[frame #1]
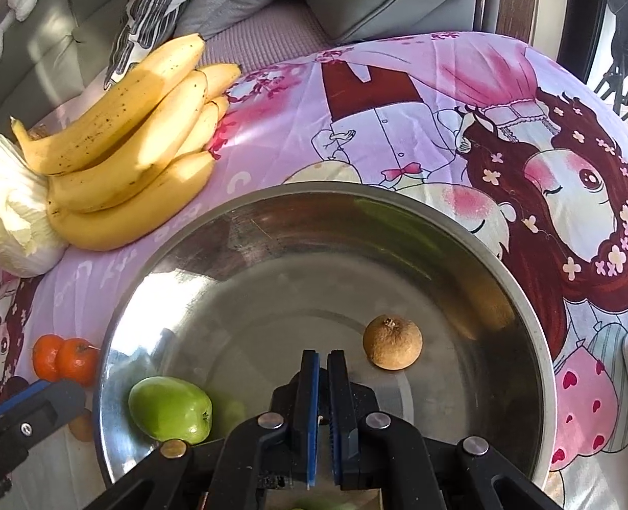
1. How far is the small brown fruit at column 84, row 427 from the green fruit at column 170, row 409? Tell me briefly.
Straight line: 9.9 cm.
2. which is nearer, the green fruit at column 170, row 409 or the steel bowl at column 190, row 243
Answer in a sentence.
The closer one is the green fruit.
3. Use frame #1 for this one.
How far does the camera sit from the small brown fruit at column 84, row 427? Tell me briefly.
Maybe 14.6 cm.
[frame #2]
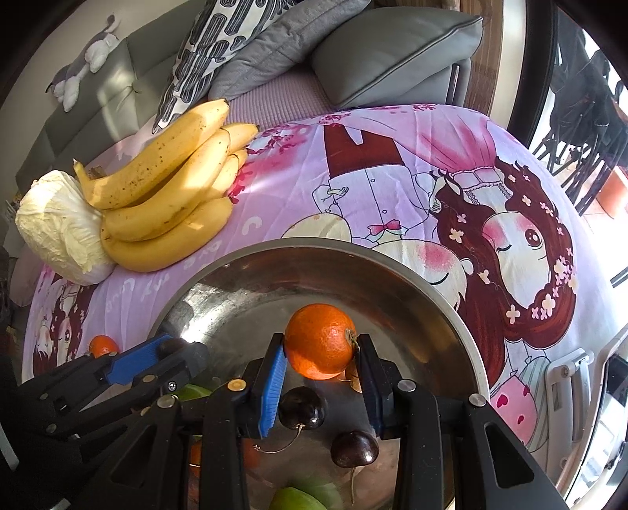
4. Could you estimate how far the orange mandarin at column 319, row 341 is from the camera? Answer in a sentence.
The camera is 10.2 cm from the orange mandarin at column 319, row 341.
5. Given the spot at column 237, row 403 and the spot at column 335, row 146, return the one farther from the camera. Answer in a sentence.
The spot at column 335, row 146 sits farther back.
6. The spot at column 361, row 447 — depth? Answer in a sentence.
Its depth is about 10.7 cm.
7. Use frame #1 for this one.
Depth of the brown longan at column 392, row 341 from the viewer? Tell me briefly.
Close to 12.8 cm.
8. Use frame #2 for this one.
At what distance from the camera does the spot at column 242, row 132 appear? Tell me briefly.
21.1 cm or so.
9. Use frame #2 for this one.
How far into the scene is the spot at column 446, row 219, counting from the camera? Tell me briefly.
Roughly 17.6 cm from the viewpoint.
